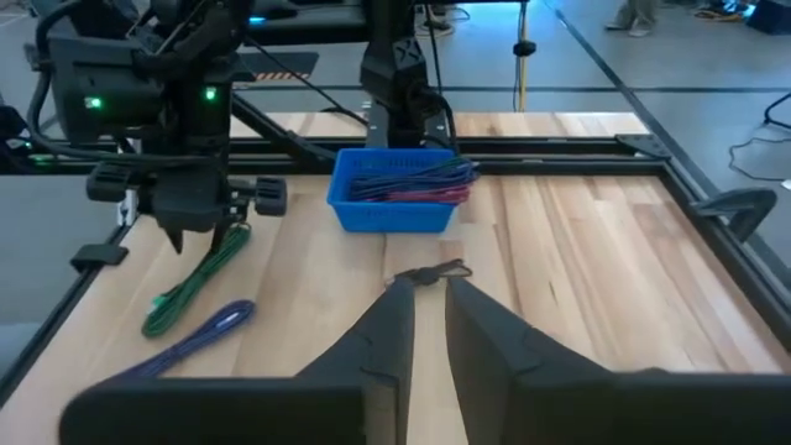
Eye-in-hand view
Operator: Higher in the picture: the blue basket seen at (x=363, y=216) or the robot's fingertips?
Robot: In the picture, the blue basket seen at (x=363, y=216) appears higher than the robot's fingertips.
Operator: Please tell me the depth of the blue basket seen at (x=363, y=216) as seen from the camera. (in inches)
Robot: 18.8 in from the camera.
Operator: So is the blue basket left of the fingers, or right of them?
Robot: Confirmed: left.
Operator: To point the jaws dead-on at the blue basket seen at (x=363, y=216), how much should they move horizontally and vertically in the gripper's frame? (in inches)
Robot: Go 1.8 in left and 4.0 in down.
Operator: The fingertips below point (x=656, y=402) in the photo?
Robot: No.
